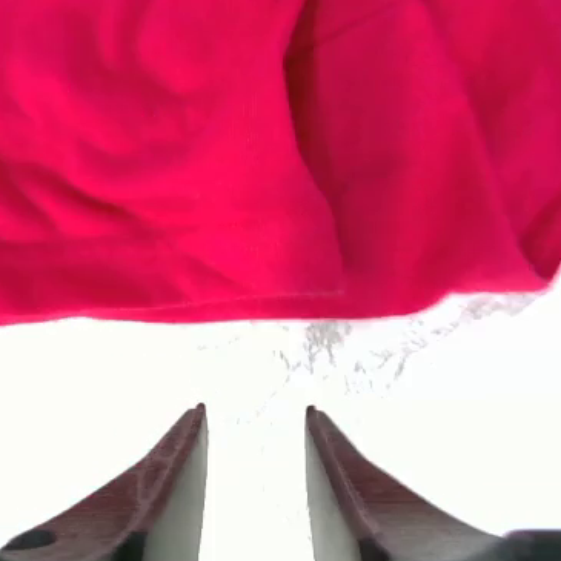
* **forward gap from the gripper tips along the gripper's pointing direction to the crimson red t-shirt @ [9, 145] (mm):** 68
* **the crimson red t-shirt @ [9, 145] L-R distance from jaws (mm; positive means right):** -67
